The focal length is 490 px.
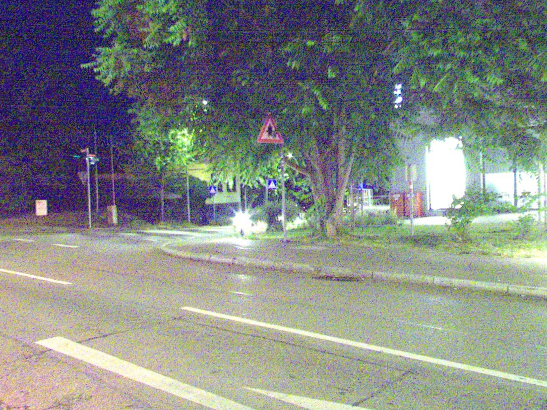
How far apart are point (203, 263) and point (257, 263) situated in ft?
4.75

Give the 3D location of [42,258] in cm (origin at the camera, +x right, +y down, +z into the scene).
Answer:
(-577, 128, 1266)

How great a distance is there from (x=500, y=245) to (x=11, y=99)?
32.6 meters

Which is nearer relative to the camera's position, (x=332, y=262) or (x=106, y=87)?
(x=332, y=262)

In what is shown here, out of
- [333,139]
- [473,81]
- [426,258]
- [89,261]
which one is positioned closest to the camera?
[473,81]

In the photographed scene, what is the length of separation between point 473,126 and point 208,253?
22.4ft

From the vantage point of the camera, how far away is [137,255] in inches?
506

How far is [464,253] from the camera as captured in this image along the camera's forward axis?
9.60 meters

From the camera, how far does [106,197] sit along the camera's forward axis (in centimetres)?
4354

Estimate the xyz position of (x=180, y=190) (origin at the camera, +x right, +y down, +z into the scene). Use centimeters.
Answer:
(-733, -111, 3953)

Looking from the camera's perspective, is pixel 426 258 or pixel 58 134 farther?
pixel 58 134

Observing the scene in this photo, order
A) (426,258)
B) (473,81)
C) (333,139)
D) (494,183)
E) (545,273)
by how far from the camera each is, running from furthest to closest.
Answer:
(494,183), (333,139), (426,258), (473,81), (545,273)

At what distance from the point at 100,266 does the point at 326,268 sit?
4972mm

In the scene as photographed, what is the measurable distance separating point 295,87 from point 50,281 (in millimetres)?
5615

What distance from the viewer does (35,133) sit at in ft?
106

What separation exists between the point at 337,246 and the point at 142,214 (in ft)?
97.9

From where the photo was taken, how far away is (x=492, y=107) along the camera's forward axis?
38.2 feet

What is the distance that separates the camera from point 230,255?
1108cm

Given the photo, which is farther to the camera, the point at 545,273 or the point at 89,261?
the point at 89,261

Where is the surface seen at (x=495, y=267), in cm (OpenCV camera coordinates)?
(368, 101, 806)

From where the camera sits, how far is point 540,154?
9.97 meters

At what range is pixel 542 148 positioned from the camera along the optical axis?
9785mm

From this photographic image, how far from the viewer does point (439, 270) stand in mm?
8113
